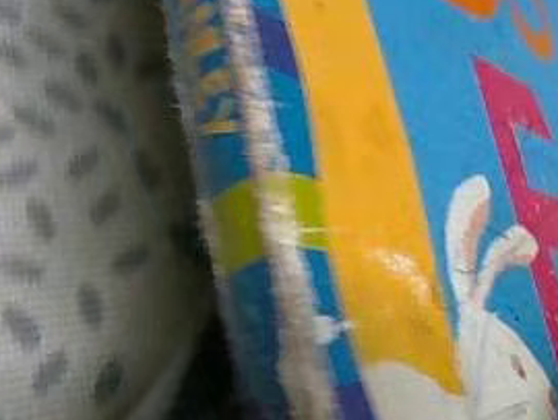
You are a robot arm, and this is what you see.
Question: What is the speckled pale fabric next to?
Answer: A colourful book with a worn spine

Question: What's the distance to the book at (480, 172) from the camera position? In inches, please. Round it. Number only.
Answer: 4

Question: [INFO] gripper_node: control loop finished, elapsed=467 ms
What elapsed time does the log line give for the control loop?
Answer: The log line gives an elapsed time of 467 ms.

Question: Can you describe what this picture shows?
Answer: It is a close-up of a bright children's book with a white rabbit on its cover and a worn edge, beside pale fabric with grey spots.

